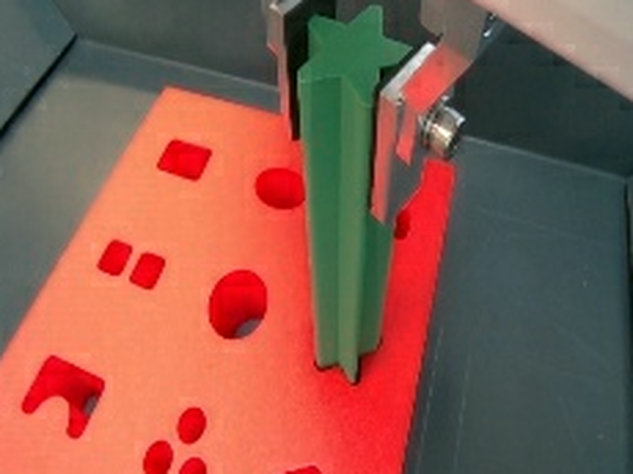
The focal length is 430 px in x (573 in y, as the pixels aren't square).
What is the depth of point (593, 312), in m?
0.299
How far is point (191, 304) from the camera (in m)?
0.258
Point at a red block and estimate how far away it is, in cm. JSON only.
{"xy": [213, 411], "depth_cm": 23.0}
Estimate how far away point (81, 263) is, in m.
0.274
